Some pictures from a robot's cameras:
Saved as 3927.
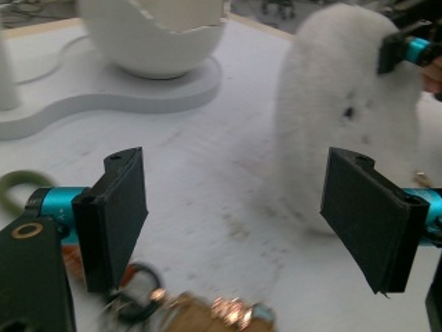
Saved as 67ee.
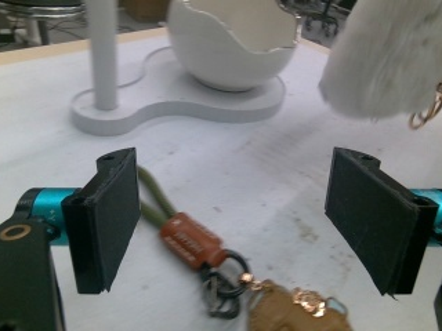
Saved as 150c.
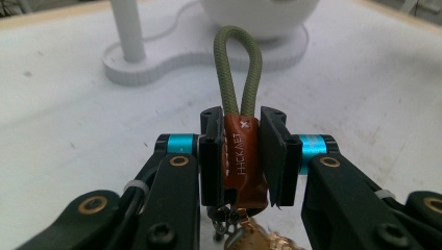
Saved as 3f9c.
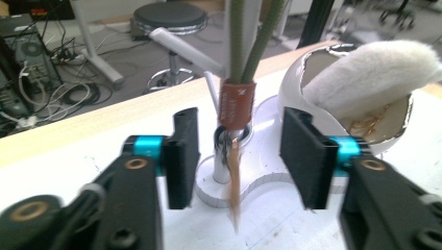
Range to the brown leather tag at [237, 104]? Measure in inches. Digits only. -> 5.9
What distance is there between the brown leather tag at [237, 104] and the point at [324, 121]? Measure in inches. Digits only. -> 4.1
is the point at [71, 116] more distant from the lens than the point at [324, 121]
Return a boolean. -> true
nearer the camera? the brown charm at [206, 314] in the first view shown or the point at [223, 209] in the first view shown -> brown charm at [206, 314] in the first view shown
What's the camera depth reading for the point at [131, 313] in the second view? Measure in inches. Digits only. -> 5.8
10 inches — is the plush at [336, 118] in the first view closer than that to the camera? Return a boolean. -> true
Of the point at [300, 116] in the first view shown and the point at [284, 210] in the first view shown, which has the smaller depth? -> point at [300, 116] in the first view shown
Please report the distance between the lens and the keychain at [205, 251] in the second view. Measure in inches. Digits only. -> 6.6
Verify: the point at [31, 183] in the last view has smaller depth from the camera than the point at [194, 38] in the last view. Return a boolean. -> true
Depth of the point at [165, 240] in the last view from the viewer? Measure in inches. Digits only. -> 7.9
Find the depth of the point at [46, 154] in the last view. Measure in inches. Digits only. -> 10.0
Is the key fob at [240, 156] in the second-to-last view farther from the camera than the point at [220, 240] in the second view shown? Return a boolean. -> false
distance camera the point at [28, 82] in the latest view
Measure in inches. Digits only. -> 48.2
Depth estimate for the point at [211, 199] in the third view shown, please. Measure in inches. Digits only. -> 3.3
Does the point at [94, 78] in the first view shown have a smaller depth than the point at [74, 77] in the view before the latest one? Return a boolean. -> false
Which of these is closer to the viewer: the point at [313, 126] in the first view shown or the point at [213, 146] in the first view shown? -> point at [313, 126] in the first view shown
